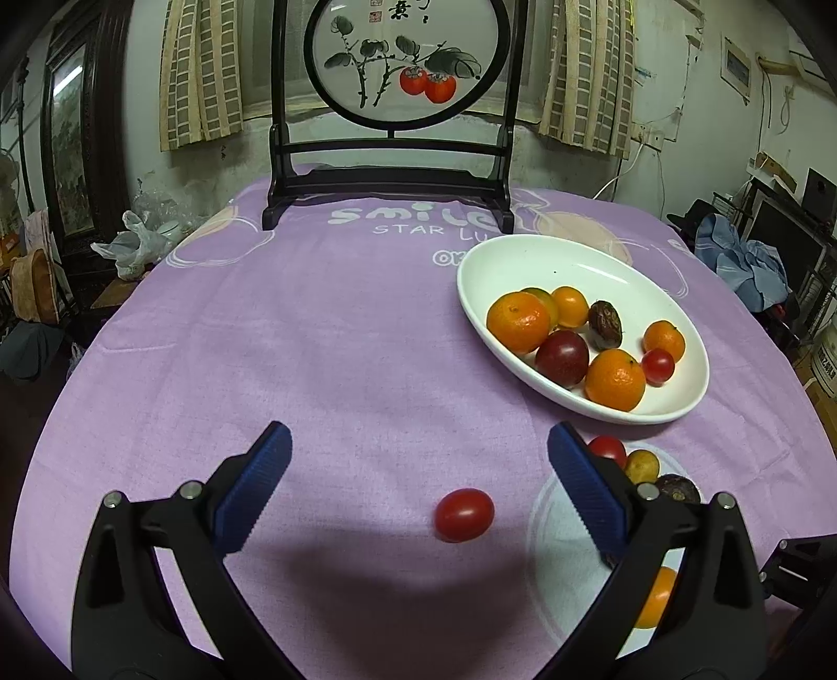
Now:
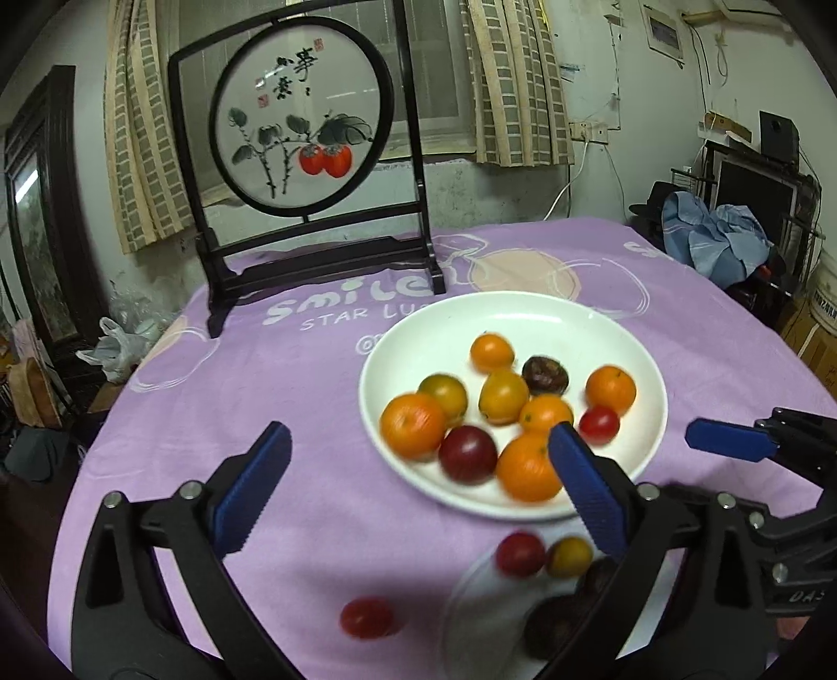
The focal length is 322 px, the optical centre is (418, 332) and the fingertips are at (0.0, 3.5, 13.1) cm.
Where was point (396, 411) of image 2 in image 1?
[509, 304]
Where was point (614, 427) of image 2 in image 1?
[670, 369]
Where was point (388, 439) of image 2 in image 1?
[495, 329]
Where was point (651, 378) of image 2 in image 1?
[695, 343]
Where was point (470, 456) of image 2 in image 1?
[568, 359]
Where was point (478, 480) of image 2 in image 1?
[568, 385]
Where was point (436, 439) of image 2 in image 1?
[538, 339]
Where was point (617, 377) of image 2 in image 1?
[673, 331]
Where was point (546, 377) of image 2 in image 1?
[607, 325]
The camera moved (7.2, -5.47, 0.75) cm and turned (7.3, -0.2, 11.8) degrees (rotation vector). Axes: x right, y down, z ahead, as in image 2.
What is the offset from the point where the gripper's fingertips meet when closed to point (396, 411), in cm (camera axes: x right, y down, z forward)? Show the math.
In image 1: (509, 304)
Lens distortion: small
Corrected for the turn = (509, 304) rotated by (-7.3, 0.2, -11.8) degrees = (506, 327)
Shift in x = 506 - 396 = 110 px
Pixels from centre = 506 - 418 = 88 px
Depth = (focal length * move right - pixels from centre * move ahead) / shift = (322 * 7.2 - 88 * 0.75) / 110 = (2318.4 - 66) / 110 = 2252.4 / 110 = 20.5 cm
Right of the camera: about -1.4 cm
Down from the camera: about 5.2 cm
From the fingertips = (right, down, depth) - fingertips = (-1.4, 5.2, 20.5) - (0.0, 3.5, 13.1) = (-1.4, 1.7, 7.4) cm
If I closed now, would that point be between the fingertips? no
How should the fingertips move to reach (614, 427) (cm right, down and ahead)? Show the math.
In image 1: (670, 369)
Lens distortion: too large to triangulate
Depth: about 19.1 cm
Right of the camera: about 14.0 cm
Down from the camera: about 6.7 cm
From the fingertips = (right, down, depth) - fingertips = (14.0, 6.7, 19.1) - (0.0, 3.5, 13.1) = (14.0, 3.2, 6.0) cm
If I closed now, would that point be between the fingertips? no
